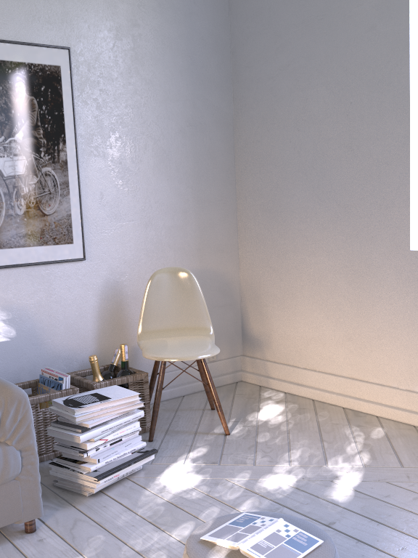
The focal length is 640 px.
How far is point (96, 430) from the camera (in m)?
2.329
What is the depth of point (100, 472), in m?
2.326
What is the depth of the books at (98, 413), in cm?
236.6
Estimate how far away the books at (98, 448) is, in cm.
235.0
